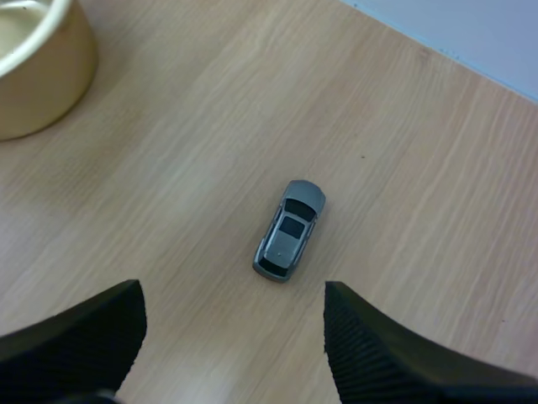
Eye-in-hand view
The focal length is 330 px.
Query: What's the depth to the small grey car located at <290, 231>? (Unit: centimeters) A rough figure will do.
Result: 19 cm, roughly.
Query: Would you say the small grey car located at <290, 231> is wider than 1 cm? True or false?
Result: True
